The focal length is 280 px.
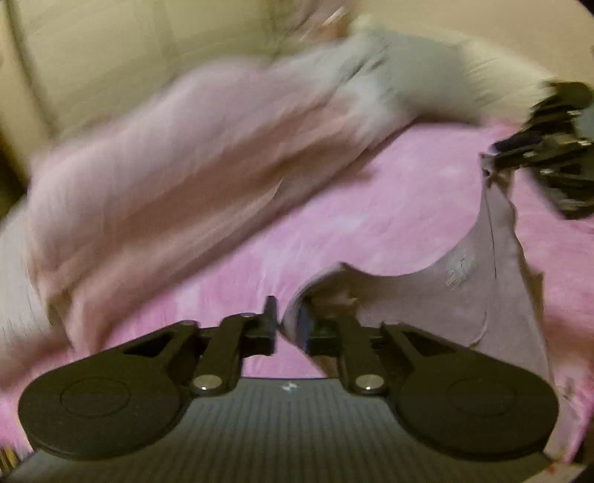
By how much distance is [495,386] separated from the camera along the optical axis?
0.048m

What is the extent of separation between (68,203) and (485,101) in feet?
4.160

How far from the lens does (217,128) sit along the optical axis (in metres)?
0.416

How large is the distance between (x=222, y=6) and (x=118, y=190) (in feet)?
5.655

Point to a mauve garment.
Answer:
[463,297]

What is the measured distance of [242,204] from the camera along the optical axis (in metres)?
0.495

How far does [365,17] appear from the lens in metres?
1.088

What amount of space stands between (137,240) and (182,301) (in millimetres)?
145

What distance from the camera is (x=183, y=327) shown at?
3.51 inches

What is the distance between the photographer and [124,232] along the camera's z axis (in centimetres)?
37.9

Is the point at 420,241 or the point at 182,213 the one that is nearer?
the point at 182,213

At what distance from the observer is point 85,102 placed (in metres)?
1.151

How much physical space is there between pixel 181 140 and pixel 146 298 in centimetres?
28.6

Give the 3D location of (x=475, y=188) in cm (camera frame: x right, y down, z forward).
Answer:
(47.0, -12.6, 58.7)

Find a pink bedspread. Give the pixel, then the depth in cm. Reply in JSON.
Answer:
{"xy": [371, 204], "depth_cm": 58.8}

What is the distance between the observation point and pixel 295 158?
1.664 ft

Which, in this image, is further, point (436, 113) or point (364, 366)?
point (436, 113)

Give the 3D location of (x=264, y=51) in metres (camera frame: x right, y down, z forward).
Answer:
(-0.166, -1.189, 1.491)

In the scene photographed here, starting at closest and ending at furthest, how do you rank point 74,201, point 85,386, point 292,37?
point 85,386 → point 74,201 → point 292,37
